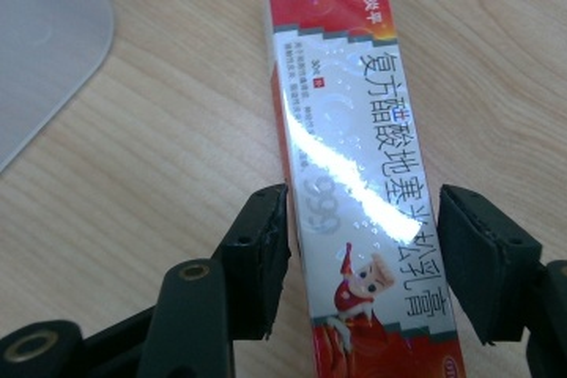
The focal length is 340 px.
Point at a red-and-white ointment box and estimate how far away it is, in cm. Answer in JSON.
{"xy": [374, 273], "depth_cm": 8.6}
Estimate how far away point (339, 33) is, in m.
0.097
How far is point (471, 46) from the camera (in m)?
0.138
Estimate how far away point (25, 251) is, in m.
0.114
